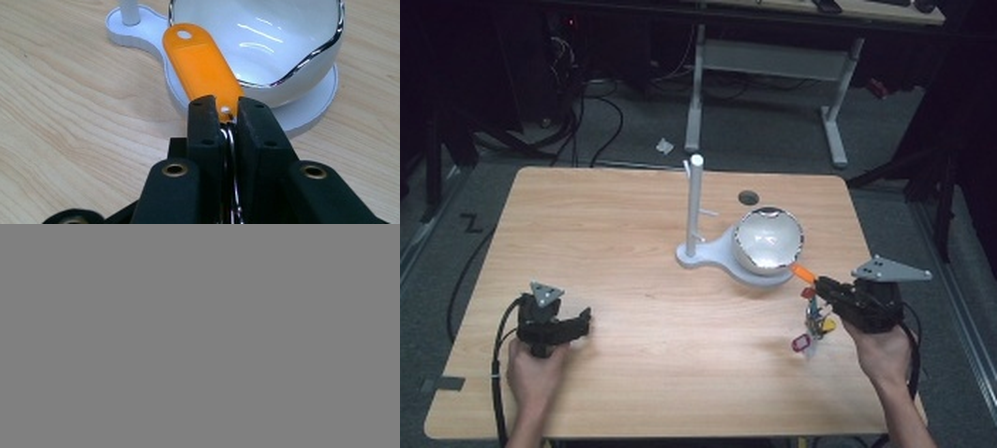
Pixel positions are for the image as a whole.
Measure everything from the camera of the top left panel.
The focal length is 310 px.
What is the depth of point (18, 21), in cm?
37.0
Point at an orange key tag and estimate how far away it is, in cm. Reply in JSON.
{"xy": [206, 69], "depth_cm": 17.3}
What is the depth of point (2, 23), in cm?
36.9
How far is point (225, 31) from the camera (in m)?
0.292
